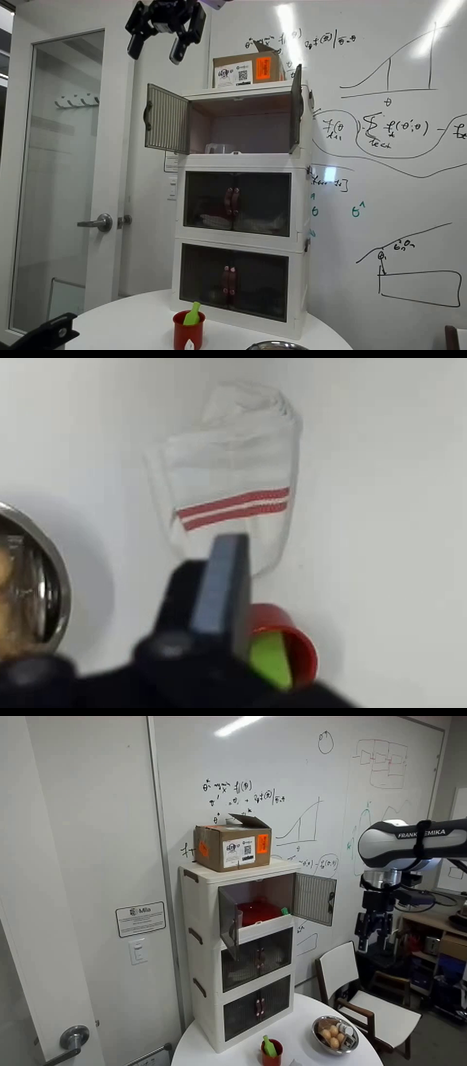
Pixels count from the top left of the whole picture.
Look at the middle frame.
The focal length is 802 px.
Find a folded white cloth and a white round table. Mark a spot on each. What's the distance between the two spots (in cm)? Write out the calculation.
Folded white cloth: pixel (232, 465), depth ≈ 85.2 cm
White round table: pixel (433, 465), depth ≈ 89.9 cm
Gap in the image plane ≈ 22.1 cm
Depth gap = 89.9 - 85.2 = 4.7 cm
Distance = sqrt(gap in the image plane^2 + depth gap^2) = sqrt(22.1^2 + 4.7^2) = 22.6 cm
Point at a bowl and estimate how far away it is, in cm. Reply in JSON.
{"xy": [57, 576], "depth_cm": 76.6}
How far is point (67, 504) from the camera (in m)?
0.84
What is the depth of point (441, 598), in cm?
93.3
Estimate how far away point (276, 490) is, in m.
0.86
